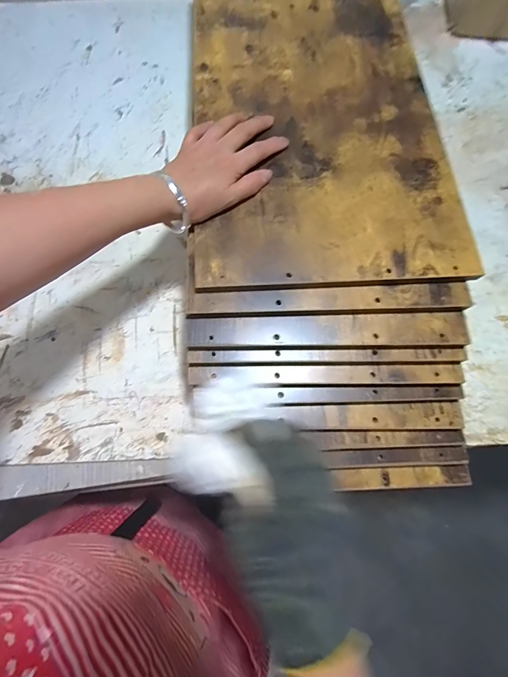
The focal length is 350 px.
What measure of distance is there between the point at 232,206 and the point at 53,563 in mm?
321

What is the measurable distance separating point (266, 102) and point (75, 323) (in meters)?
0.362

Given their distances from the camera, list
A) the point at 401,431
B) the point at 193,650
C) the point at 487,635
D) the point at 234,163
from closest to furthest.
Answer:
the point at 193,650, the point at 234,163, the point at 401,431, the point at 487,635

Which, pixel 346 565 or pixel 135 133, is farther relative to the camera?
pixel 346 565

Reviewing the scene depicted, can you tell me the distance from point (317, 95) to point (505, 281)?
13.58 inches

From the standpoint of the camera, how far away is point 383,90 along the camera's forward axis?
40.2 cm

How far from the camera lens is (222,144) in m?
0.344

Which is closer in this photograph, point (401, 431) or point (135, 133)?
point (401, 431)

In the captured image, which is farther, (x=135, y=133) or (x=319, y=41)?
(x=135, y=133)

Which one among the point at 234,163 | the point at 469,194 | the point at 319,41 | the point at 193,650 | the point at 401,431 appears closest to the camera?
the point at 193,650

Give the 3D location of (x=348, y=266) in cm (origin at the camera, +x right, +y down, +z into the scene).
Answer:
(8.9, -7.1, 33.6)

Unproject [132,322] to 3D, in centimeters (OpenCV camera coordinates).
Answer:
(-16.1, -2.2, 44.0)

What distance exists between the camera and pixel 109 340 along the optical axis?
0.431 m

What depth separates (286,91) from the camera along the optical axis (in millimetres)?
398

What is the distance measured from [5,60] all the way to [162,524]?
823mm

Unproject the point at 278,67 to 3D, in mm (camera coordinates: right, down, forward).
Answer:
(29, -337, 407)

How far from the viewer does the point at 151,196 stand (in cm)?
28.6

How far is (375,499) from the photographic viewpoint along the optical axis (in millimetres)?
1322

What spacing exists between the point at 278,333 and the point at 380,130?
263 millimetres

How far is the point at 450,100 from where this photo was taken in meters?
0.570

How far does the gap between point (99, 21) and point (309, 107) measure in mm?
515

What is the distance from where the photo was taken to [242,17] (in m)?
0.430

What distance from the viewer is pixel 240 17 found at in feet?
1.411
